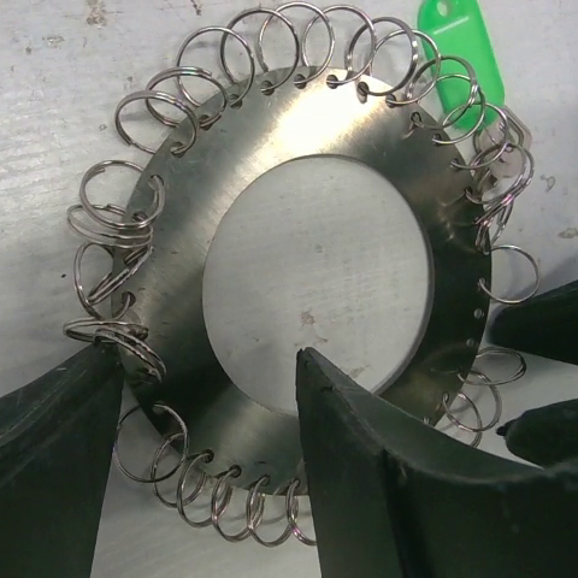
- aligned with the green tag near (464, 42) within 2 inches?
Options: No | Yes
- No
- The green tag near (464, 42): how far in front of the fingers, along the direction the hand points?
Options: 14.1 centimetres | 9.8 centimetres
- 9.8 centimetres
